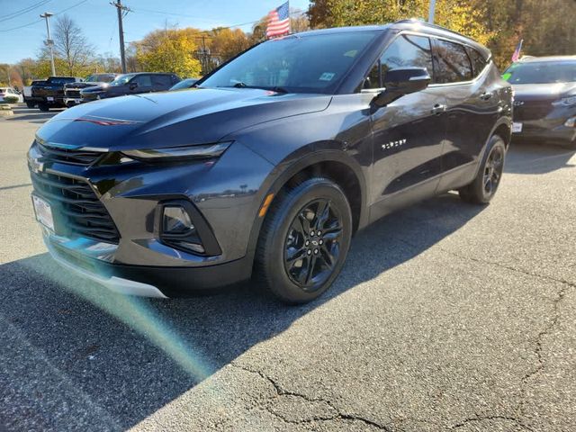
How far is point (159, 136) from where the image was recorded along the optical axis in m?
2.13

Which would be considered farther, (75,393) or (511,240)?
(511,240)

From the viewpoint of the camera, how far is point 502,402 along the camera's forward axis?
1987 millimetres

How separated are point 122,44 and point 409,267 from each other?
3380cm

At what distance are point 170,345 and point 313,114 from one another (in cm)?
156

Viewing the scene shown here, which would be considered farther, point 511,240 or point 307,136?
point 511,240

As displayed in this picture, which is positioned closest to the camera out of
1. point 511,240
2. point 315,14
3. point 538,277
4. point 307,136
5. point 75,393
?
point 75,393

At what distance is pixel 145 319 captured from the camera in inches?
104

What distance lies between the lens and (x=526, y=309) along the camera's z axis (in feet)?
9.11

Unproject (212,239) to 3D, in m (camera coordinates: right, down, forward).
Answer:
(-0.38, 0.12, 2.16)

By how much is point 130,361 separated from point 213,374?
1.52 ft

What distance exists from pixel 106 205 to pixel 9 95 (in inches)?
1370

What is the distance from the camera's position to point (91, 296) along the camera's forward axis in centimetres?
287

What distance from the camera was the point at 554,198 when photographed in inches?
204

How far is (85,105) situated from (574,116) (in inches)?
320

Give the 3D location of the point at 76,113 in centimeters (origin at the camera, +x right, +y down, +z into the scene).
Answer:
(-129, -62, 263)

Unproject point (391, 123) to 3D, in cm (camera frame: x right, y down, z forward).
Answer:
(73, -65, 306)

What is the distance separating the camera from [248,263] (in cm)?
236

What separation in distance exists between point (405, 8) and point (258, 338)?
1523cm

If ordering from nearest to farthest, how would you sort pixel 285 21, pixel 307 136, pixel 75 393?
pixel 75 393
pixel 307 136
pixel 285 21

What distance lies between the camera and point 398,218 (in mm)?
4555

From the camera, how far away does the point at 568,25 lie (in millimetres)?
35500

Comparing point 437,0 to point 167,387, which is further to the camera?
point 437,0
